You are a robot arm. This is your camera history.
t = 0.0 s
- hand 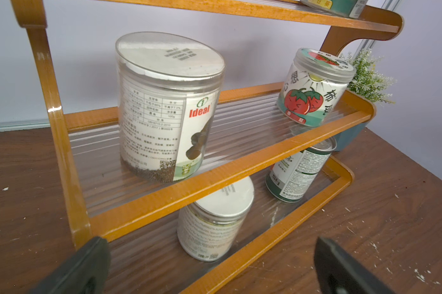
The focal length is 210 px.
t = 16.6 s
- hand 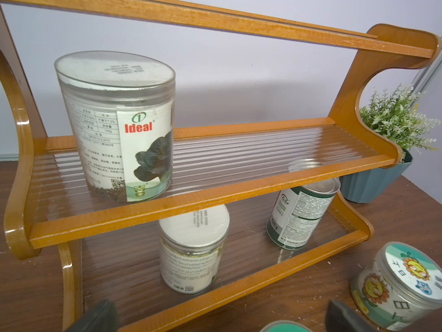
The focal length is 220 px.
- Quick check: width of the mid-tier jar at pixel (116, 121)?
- roughly 7.6 cm
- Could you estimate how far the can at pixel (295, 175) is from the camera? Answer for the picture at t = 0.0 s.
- roughly 35.7 cm
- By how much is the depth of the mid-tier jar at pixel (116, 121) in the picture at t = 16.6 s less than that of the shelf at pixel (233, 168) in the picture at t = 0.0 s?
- 6.2 cm
